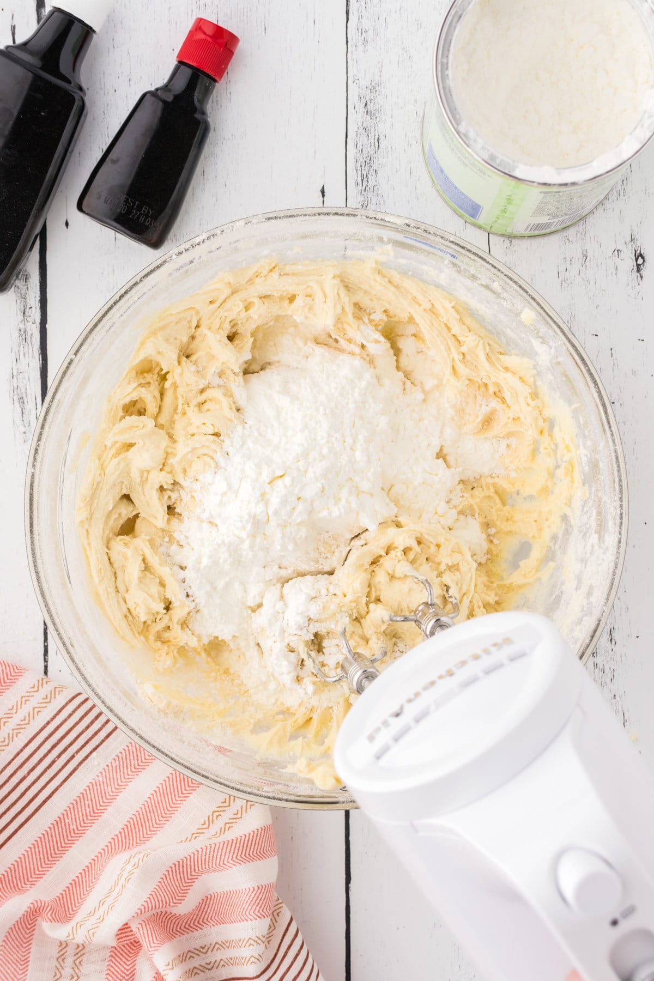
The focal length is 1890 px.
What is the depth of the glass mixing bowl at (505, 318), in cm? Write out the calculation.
Endpoints: (26, 506), (627, 506)
Actual size ≈ 27.2 cm
Size in pixels = 627 - 26 = 601 px
Depth = focal length · actual size / size in pixels = 1890 · 27.2 / 601 = 85.5 cm
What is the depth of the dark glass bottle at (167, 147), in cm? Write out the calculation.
Endpoints: (217, 24), (114, 231)
Actual size ≈ 10.5 cm
Size in pixels = √((217 - 114)² + (231 - 24)²) = 231 px
Depth = focal length · actual size / size in pixels = 1890 · 10.5 / 231 = 85.9 cm
